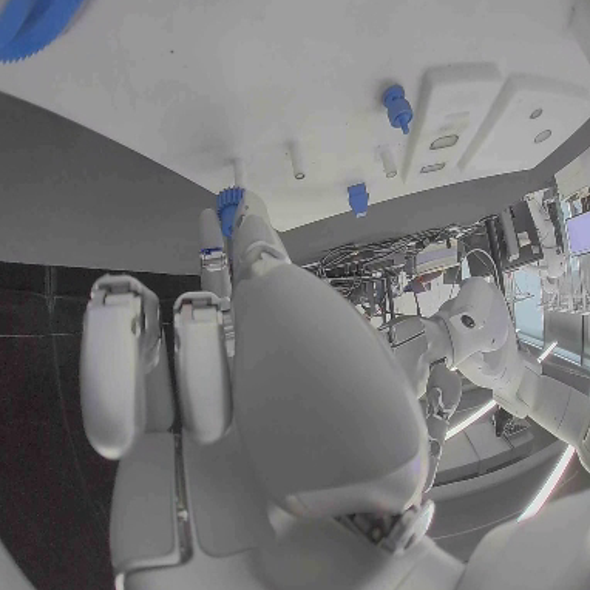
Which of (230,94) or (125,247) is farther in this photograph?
(125,247)

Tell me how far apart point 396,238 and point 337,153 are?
1.441 ft

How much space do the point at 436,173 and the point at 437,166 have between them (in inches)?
0.72

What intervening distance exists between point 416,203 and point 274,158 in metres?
0.247

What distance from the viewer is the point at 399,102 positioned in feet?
0.279

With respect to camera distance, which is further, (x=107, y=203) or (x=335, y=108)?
(x=107, y=203)

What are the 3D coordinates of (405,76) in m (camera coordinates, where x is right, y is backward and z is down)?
(0.059, -0.076, -0.091)

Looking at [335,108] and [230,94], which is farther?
[335,108]

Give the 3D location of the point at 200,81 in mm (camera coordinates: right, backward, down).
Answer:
(-42, -66, -75)

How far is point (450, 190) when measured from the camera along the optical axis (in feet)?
0.765

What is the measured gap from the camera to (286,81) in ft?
0.254

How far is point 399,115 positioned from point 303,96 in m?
0.052

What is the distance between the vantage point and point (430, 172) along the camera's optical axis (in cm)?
16.0

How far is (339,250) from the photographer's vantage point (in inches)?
20.51

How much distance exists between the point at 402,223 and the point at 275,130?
0.357 metres

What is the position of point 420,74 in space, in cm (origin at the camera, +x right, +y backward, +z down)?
(6.9, -7.4, -9.2)

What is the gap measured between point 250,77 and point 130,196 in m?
0.134

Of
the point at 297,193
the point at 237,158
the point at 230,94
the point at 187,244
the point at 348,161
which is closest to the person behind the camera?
the point at 230,94

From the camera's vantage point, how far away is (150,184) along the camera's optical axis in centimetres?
12.7

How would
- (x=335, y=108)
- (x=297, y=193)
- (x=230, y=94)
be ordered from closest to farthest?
(x=230, y=94) < (x=335, y=108) < (x=297, y=193)

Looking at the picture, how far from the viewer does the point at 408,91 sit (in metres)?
0.086

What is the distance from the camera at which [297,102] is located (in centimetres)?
9.1

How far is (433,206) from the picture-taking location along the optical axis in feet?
0.957
